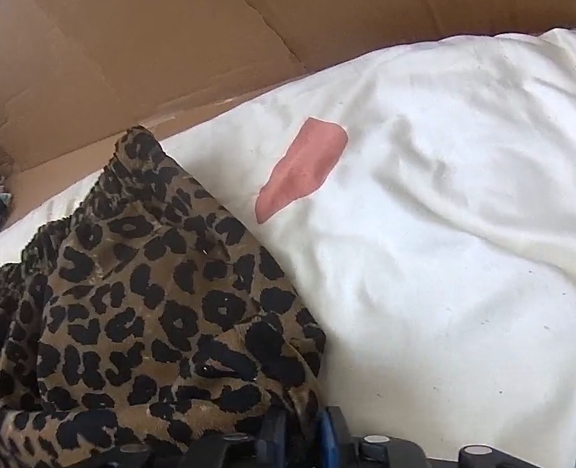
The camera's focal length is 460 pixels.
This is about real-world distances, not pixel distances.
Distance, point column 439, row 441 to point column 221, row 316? Point column 439, row 441 and point column 221, row 316 are 13.1 centimetres apart.
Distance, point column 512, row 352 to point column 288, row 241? Point column 512, row 352 and point column 288, row 241 are 14.6 centimetres apart.
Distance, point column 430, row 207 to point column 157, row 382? Point column 430, row 207 and point column 157, row 382 are 17.5 centimetres apart.
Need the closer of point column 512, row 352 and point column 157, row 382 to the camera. Measured from the camera, the closer of point column 512, row 352 and point column 157, row 382 is point column 512, row 352.
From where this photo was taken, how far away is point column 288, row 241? The z-distance from the camera to point column 288, row 241 is 27.5 centimetres.
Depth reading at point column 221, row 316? Relative to the camera, point column 221, row 316 sits at a depth of 24.8 centimetres.
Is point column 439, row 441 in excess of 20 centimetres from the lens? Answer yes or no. no
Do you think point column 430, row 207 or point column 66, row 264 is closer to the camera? Of the two, point column 430, row 207 and point column 66, row 264, the one nearest the camera is point column 430, row 207.
